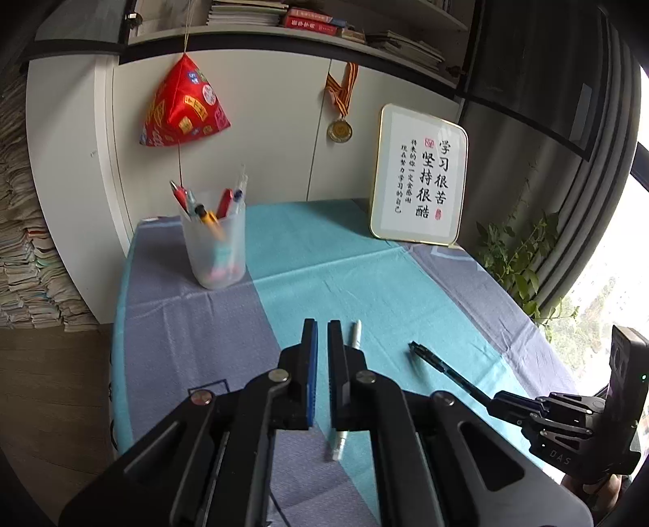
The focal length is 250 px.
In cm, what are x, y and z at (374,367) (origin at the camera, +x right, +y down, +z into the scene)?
(5.0, 10.6, 23.6)

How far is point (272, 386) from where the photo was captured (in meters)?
0.071

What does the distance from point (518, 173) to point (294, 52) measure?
0.766 m

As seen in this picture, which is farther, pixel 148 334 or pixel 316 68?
pixel 316 68

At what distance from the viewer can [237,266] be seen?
286 mm

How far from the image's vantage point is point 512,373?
0.788ft

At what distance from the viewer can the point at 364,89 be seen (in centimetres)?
54.0

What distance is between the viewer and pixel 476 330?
0.967ft

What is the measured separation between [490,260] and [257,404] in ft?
2.252

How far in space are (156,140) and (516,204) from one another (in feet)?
3.235

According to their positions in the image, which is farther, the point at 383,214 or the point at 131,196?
the point at 131,196

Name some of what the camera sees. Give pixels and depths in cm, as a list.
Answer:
- white pen (356,333): 26.1 cm
- framed calligraphy sign (420,174): 39.6 cm
- translucent pen cup (215,247): 24.4 cm
- red pyramid ornament (183,106): 30.1 cm
- medal (340,131): 59.1 cm

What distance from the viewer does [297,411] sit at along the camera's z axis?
2.53 inches

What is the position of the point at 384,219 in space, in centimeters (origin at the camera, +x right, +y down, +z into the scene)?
(9.8, -7.6, 40.8)

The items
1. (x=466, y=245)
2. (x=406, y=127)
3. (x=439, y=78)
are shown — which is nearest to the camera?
(x=406, y=127)

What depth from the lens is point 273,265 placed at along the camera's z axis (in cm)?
32.5

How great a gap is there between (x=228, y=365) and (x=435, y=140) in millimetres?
468

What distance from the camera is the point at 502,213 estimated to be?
693 millimetres
